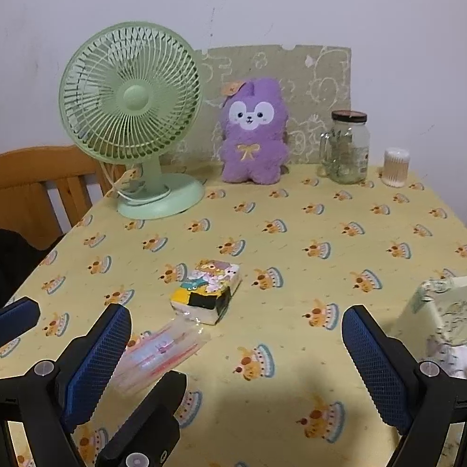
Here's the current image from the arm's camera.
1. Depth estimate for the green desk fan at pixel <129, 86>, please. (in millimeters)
Approximately 336 millimeters
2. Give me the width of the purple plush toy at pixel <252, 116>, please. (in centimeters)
Approximately 12.1 centimeters
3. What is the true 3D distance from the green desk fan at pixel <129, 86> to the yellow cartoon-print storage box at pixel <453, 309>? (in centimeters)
Approximately 43.2 centimeters
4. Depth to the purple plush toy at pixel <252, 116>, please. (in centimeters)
Approximately 53.0 centimeters
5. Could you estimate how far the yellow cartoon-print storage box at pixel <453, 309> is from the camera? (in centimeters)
Approximately 17.0 centimeters
